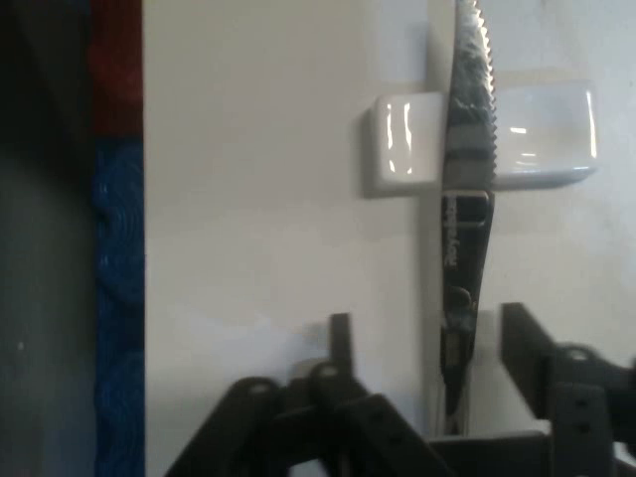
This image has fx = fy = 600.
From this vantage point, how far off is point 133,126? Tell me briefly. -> 439 mm from the camera.
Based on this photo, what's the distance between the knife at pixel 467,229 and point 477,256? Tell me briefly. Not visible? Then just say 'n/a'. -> Straight line: 10 mm.
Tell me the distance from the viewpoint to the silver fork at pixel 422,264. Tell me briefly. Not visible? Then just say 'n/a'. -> n/a
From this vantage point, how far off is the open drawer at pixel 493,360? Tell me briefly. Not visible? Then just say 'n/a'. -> n/a
